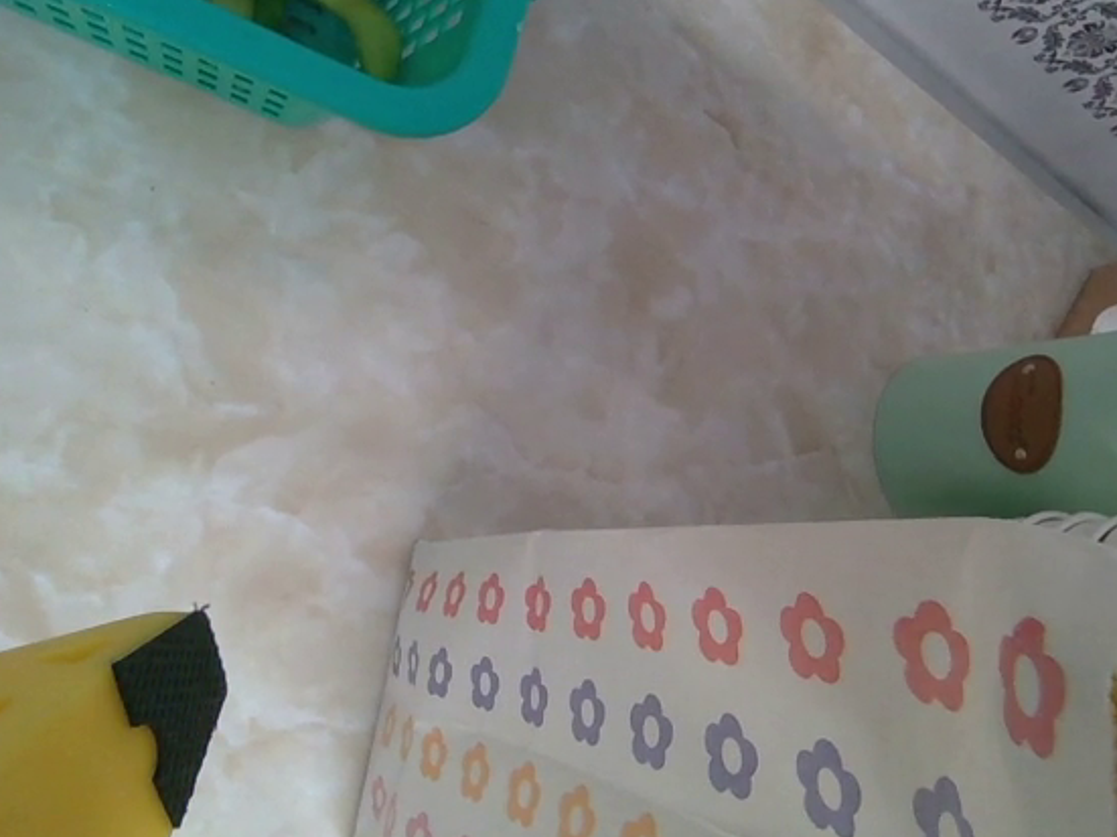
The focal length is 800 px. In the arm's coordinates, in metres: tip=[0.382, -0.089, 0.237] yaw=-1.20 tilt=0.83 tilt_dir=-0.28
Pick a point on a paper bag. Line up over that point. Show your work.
Paper bag: at (886, 683)
Going straight down, the gripper lands at: (259, 556)
Gap right in the image ≈ 0.049 m
Gap up in the image ≈ -0.008 m
Image right, in the arm's axes = (cos(yaw), sin(yaw)) = (cos(-1.20), sin(-1.20)) = (0.362, -0.932)
Image up, in the arm's axes = (-sin(yaw), cos(yaw)) = (0.932, 0.362)
Move = gap right × image right + gap up × image up = 0.049 × (0.362, -0.932) + (-0.008) × (0.932, 0.362) = (0.010, -0.049) m
New position = tip + move = (0.382, -0.089) + (0.010, -0.049) = (0.392, -0.138) m
Length of the move = √(0.010² + (-0.049)²) = 0.050 m
Lined up before moving (within 0.02 m)? 0.050 ≥ 0.02, so no
